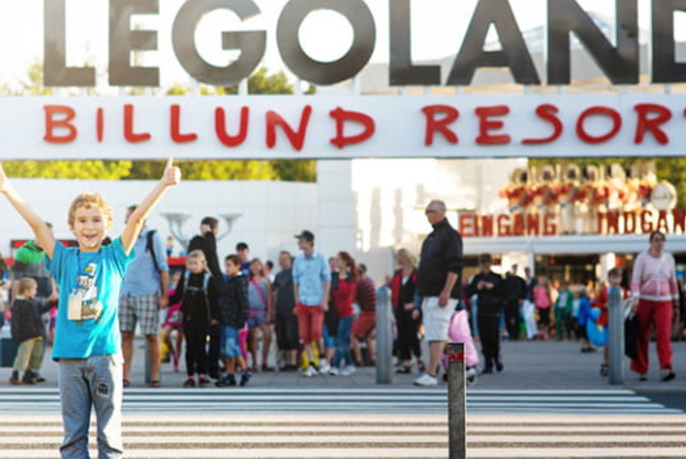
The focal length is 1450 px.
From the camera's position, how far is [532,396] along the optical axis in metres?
14.6

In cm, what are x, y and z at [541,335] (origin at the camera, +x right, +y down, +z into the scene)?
(486, 258, 3582)

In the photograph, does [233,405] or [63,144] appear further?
[63,144]

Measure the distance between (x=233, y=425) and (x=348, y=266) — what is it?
885 cm

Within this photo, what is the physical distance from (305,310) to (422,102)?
434 cm

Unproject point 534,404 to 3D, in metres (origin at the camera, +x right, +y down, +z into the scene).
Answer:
(1.78, 1.63, 13.60)

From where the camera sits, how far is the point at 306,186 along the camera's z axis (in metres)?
45.2

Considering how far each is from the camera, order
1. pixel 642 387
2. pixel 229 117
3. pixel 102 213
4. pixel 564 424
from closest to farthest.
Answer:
pixel 102 213 < pixel 564 424 < pixel 642 387 < pixel 229 117

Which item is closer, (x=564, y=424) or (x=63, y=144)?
(x=564, y=424)

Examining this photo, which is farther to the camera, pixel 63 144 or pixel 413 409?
pixel 63 144

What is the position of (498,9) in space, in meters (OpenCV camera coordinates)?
(2.36, -3.33, 22.05)

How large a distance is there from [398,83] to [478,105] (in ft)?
5.16

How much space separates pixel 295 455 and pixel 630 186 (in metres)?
40.6

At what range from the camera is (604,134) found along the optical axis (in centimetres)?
2111

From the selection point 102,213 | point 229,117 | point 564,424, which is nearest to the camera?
point 102,213

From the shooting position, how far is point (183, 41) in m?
21.7

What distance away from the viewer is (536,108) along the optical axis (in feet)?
69.3

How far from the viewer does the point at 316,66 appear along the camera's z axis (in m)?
21.8

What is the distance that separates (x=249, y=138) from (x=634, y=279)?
647 cm

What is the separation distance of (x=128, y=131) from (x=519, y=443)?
38.6 ft

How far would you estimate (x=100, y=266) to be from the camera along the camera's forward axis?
7.53 m

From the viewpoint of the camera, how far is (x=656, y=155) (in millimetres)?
21103

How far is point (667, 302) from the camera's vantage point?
16446 mm
